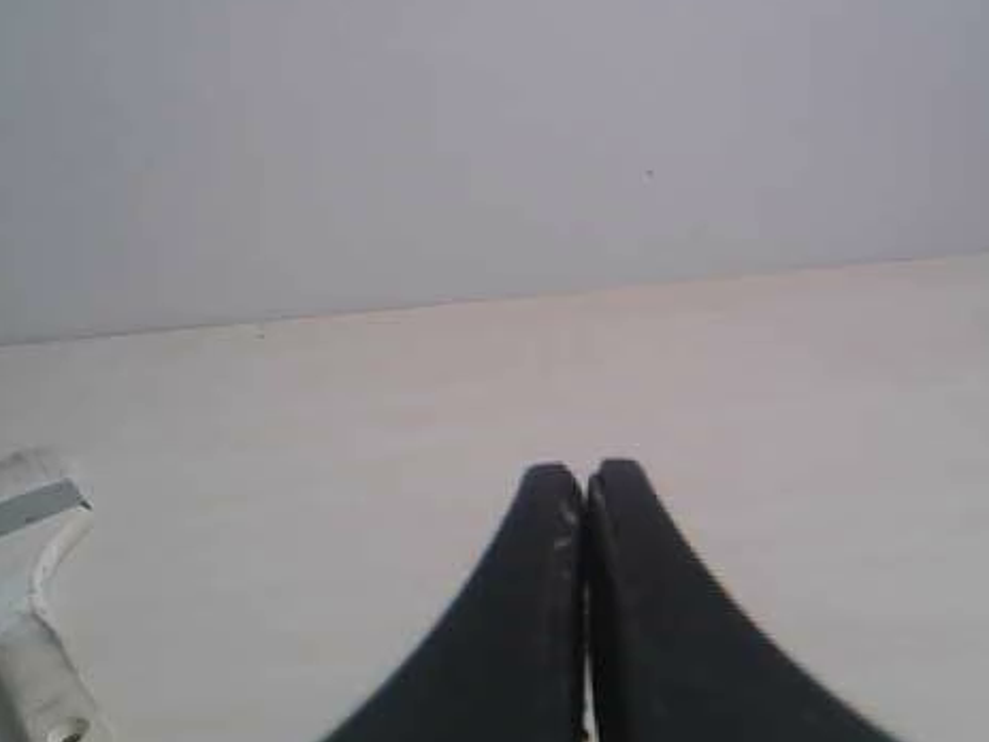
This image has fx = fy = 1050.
Input: Find the left/right offset of the pale wooden handle relative to the tips of the gripper.
Output: 18.0 centimetres to the left
Input: If we only count the gripper's forward direction, how far is the pale wooden handle from the fingertips?
Output: approximately 19.9 centimetres
Input: In the wrist cam view, is the pale wooden handle up or down from where the gripper points, and by how much?
Output: 22.5 centimetres down
